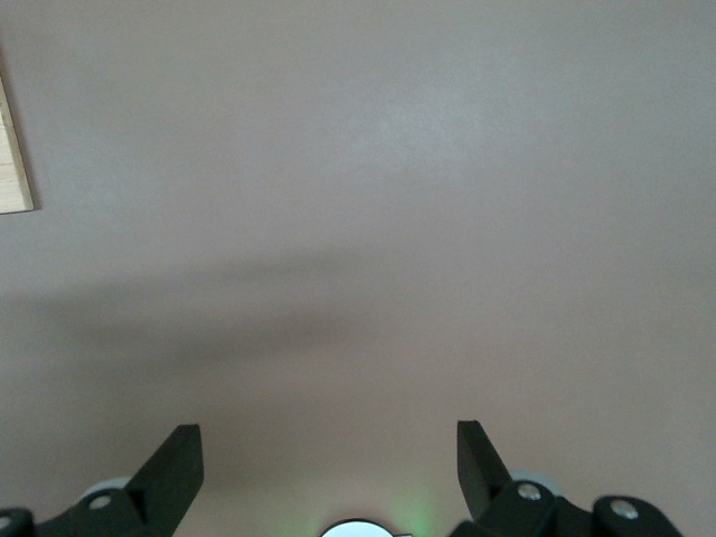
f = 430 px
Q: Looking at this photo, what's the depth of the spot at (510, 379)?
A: about 65.0 centimeters
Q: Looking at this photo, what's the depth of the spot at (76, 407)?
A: about 66.3 centimeters
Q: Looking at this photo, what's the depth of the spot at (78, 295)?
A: about 63.0 centimeters
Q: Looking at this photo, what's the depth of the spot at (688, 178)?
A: about 59.2 centimeters
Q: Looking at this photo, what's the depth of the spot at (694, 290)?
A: about 62.2 centimeters
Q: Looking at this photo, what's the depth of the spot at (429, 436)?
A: about 66.9 centimeters
